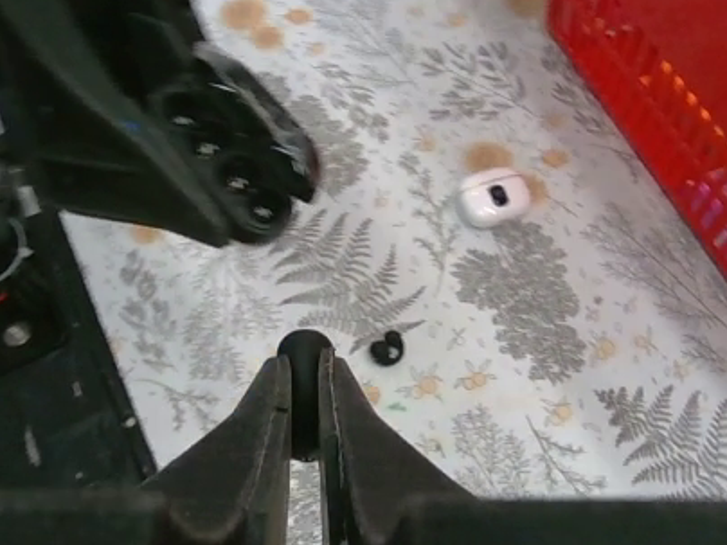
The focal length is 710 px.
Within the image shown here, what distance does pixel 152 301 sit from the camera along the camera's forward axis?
1.778ft

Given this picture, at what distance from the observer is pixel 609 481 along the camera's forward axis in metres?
0.48

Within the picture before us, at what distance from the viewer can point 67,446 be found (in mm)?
495

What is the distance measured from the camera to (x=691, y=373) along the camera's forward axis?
509mm

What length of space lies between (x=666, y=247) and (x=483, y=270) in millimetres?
140

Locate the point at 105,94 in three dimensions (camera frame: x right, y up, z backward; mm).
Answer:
(-87, 60, -233)

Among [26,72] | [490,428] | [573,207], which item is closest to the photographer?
[26,72]

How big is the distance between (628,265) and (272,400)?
1.587 ft

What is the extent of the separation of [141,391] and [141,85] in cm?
30.1

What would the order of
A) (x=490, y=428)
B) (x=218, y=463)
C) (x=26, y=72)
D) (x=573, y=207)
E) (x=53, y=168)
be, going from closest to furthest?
(x=218, y=463), (x=26, y=72), (x=53, y=168), (x=490, y=428), (x=573, y=207)

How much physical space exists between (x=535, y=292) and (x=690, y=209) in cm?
13.0

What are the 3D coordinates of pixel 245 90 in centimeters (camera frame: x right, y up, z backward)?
(-4.0, 6.2, -23.9)

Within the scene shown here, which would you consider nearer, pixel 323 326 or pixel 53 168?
pixel 53 168

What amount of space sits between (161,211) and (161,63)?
57 millimetres

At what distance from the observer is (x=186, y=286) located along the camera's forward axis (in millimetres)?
547

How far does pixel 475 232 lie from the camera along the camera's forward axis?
56.2 centimetres

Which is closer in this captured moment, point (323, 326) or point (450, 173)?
point (323, 326)

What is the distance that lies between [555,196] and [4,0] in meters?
0.45

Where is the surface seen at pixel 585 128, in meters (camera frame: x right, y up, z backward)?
(0.184, 0.120, -0.602)

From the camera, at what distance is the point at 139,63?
0.873ft

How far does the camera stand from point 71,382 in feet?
1.70

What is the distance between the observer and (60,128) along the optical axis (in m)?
0.25
